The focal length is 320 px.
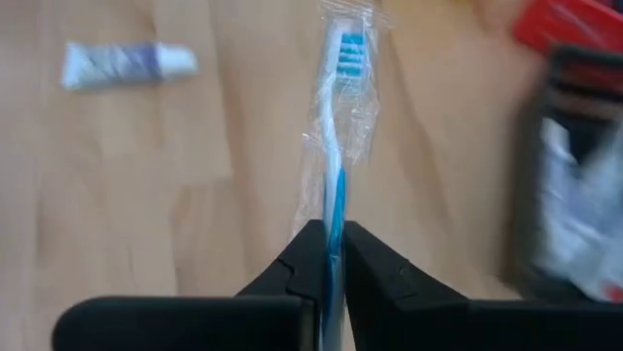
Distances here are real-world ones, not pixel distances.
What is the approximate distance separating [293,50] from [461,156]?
0.488 feet

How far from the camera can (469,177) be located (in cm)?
22.4

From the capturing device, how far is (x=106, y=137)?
0.762 ft

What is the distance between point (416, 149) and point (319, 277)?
183 mm

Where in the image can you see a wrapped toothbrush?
(339, 146)

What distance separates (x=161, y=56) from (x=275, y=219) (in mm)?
141

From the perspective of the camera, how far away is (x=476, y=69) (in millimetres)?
246

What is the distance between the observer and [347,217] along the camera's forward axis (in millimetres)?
216

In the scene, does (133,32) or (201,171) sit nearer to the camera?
(201,171)

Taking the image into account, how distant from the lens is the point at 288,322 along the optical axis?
34 mm

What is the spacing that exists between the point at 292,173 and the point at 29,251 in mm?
184

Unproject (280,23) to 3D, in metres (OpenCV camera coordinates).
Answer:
(-0.025, -0.122, 0.258)

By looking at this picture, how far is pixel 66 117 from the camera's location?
237 mm

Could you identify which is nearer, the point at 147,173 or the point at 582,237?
the point at 582,237

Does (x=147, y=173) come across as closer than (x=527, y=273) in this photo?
No

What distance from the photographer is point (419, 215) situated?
217 mm

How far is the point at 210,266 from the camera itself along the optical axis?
8.18 inches

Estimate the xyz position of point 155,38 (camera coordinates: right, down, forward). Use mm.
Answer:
(-125, -110, 255)
